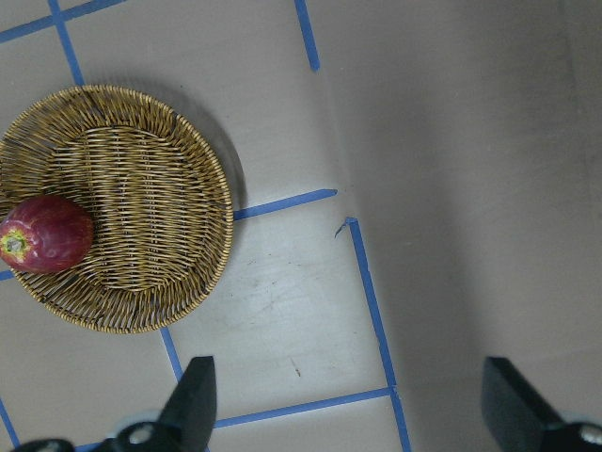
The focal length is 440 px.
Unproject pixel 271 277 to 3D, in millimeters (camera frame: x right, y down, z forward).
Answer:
(-41, 57, 483)

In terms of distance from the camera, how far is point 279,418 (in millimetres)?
520

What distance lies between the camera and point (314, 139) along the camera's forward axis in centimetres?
44.8

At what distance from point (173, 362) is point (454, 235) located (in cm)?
34.8

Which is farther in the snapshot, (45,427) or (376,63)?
(45,427)

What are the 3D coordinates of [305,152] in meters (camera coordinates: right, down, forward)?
(-0.004, -0.075, 0.451)

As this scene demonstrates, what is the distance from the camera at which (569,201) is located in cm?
44.4

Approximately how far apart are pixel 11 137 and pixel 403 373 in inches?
18.90

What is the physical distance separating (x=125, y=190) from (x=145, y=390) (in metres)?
0.24

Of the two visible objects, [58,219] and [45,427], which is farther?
[45,427]

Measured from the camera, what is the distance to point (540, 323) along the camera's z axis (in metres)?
0.47

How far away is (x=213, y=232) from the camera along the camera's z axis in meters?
0.46

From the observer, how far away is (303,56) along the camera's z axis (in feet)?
1.41

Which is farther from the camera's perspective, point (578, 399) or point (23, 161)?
point (578, 399)

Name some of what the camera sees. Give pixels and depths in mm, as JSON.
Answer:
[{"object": "basket", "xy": [141, 198], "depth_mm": 466}]

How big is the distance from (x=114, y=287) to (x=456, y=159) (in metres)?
0.39

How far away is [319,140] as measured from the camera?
447 millimetres

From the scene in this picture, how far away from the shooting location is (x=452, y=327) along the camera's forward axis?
48.2 cm
